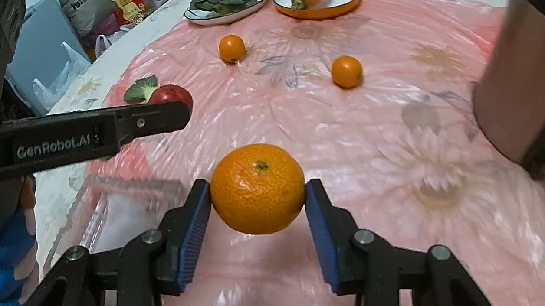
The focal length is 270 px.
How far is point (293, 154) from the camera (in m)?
0.248
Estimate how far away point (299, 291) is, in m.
0.155
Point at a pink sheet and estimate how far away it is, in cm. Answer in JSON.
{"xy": [398, 151], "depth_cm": 22.1}
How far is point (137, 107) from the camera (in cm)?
13.7
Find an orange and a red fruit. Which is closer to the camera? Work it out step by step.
Orange: at (256, 188), depth ≈ 10.6 cm
Red fruit: at (167, 94), depth ≈ 17.2 cm
Depths: 10.6 < 17.2
Answer: orange
